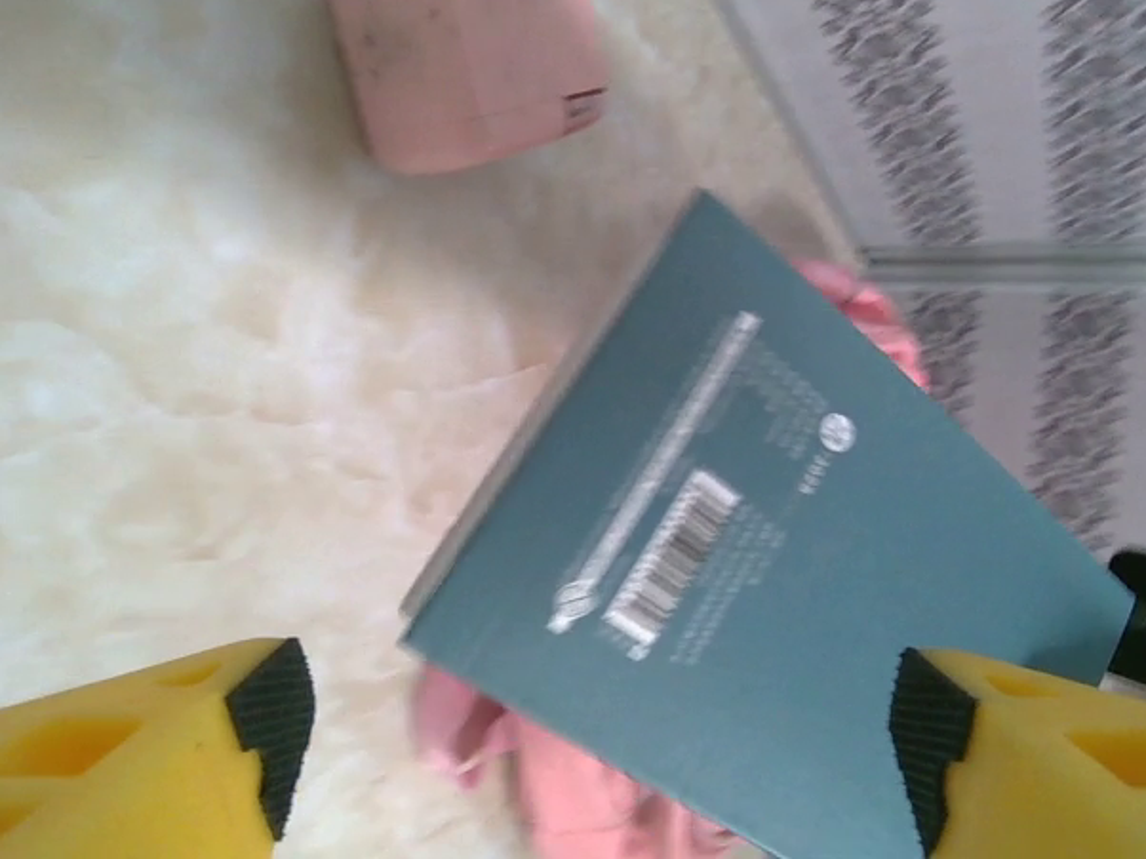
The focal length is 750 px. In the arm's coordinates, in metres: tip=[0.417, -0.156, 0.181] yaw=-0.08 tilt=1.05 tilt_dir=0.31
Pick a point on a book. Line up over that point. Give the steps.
Book: at (695, 568)
Where the gripper would land: (426, 627)
Offset right in the image ≈ 0.037 m
Offset up in the image ≈ 0.004 m
Image right, in the arm's axes = (cos(yaw), sin(yaw)) = (cos(-0.08), sin(-0.08)) = (0.997, -0.080)
Image up, in the arm's axes = (-sin(yaw), cos(yaw)) = (0.080, 0.997)
Move = offset right × image right + offset up × image up = 0.037 × (0.997, -0.080) + 0.004 × (0.080, 0.997) = (0.037, 0.001) m
Target = tip + move = (0.417, -0.156) + (0.037, 0.001) = (0.454, -0.155) m
Distance to move = √(0.037² + 0.001²) = 0.037 m
Lined up already (within 0.02 m)? 0.037 ≥ 0.02, so no
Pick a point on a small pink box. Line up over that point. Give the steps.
Small pink box: at (471, 54)
Where the gripper would land: (426, 627)
Offset right in the image ≈ 0.097 m
Offset up in the image ≈ 0.122 m
Image right, in the arm's axes = (cos(yaw), sin(yaw)) = (cos(-0.08), sin(-0.08)) = (0.997, -0.080)
Image up, in the arm's axes = (-sin(yaw), cos(yaw)) = (0.080, 0.997)
Move = offset right × image right + offset up × image up = 0.097 × (0.997, -0.080) + 0.122 × (0.080, 0.997) = (0.106, 0.114) m
Target = tip + move = (0.417, -0.156) + (0.106, 0.114) = (0.523, -0.042) m
Distance to move = √(0.106² + 0.114²) = 0.156 m
Lined up already (within 0.02 m)? 0.156 ≥ 0.02, so no
